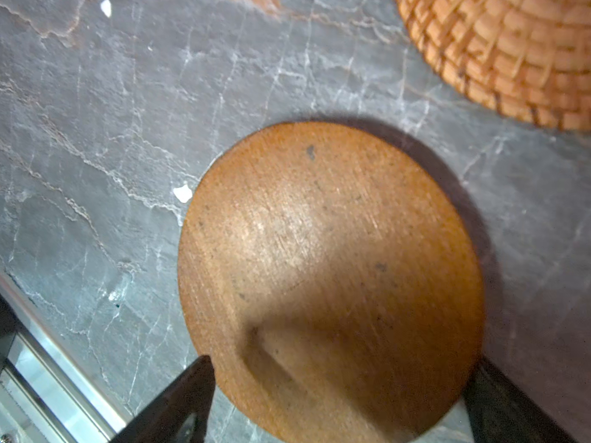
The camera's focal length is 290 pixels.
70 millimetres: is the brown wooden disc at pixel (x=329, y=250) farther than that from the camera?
yes
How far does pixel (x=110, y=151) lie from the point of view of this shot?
141 millimetres
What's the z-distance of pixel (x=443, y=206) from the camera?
78 millimetres
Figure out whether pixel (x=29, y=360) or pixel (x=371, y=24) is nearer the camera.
pixel (x=371, y=24)
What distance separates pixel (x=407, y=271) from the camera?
83 millimetres
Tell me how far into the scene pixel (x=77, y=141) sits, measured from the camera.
148 millimetres
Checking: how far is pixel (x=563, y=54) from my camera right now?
64 millimetres
